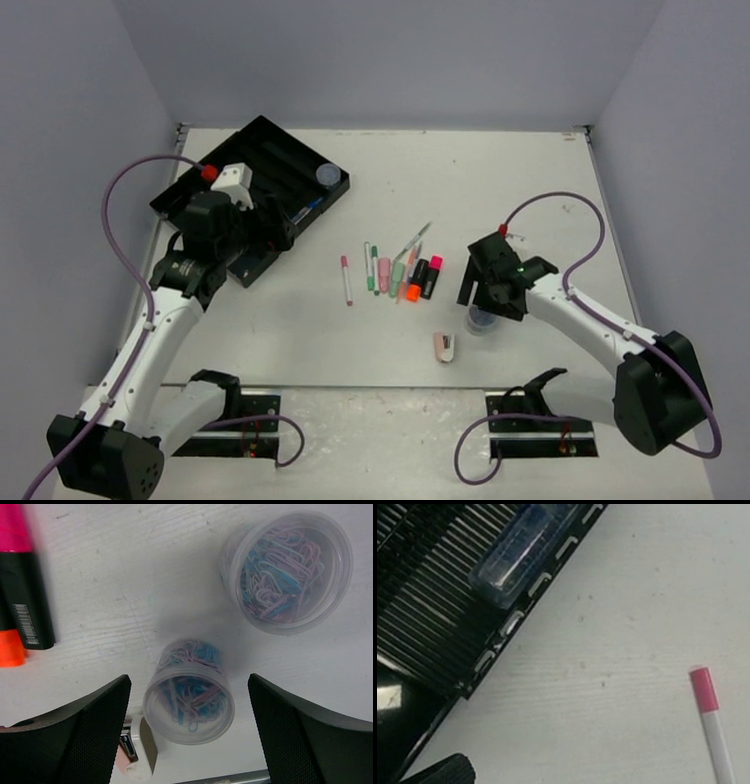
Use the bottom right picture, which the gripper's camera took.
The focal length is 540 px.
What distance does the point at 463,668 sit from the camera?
1.094 feet

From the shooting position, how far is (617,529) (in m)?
0.375

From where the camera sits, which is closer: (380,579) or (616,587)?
(380,579)

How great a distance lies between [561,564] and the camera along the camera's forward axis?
31.1 centimetres

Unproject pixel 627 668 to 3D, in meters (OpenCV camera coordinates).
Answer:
(0.043, 0.016, 0.356)

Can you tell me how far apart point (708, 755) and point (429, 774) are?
0.861 ft

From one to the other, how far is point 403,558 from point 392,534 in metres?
0.026

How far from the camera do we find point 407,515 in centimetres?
31.2

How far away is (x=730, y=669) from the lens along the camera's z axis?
368 mm

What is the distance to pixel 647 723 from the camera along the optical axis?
351 millimetres

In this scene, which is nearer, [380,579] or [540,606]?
[380,579]

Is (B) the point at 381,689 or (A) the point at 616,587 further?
(A) the point at 616,587

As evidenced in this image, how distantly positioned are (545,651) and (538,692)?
27 mm

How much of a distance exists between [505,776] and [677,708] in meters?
0.121

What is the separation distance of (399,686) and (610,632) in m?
0.133

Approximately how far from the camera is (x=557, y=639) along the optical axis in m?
0.352

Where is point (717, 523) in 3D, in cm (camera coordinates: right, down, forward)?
(11.3, -8.8, 38.9)

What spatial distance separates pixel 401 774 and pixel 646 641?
0.568 ft

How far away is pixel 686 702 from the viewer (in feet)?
1.174

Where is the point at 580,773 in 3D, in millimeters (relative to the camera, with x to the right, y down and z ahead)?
(11, 82, 337)

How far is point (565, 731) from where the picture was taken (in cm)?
34.1
